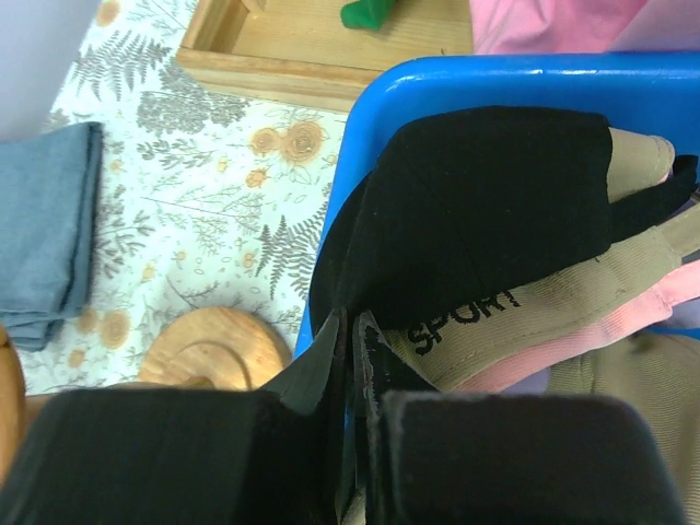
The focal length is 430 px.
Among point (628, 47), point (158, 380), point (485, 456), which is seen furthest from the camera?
point (158, 380)

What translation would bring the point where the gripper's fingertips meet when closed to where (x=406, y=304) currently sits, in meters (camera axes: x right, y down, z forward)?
(0.019, -0.006, 0.001)

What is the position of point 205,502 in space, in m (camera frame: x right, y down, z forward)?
(-0.010, 0.016, 0.030)

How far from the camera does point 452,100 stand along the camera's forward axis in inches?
9.39

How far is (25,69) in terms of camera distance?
544 millimetres

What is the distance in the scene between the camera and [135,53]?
0.51m

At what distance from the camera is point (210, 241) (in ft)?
1.35

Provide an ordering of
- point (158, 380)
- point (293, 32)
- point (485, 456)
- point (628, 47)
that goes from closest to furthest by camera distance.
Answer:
point (485, 456), point (628, 47), point (158, 380), point (293, 32)

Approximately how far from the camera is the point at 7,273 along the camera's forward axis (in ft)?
1.53

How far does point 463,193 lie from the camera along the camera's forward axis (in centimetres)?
16.3

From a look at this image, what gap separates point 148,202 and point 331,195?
0.984ft

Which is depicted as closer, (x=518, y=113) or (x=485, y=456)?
(x=485, y=456)

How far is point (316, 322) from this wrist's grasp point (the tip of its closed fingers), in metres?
0.02

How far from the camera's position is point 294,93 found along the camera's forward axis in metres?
0.39

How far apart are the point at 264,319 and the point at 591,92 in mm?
288

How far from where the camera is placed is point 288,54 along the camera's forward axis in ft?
1.39

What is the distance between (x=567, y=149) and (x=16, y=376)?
0.24 m

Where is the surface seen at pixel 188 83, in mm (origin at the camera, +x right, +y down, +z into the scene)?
(-182, -202, 467)

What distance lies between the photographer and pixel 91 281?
0.45 m

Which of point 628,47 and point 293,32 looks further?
point 293,32

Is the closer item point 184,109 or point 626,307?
point 626,307

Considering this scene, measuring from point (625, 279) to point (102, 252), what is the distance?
0.47 metres

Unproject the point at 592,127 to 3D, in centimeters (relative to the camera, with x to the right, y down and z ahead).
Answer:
(9.8, -5.8, 17.5)

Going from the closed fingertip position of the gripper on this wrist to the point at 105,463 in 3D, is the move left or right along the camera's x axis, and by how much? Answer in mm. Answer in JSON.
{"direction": "left", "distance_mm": 18}

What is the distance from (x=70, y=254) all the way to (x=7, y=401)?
0.32 m

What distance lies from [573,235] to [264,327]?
254 mm

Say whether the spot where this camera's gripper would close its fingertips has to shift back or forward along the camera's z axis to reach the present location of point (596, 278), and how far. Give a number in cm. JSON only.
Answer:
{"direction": "forward", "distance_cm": 2.2}
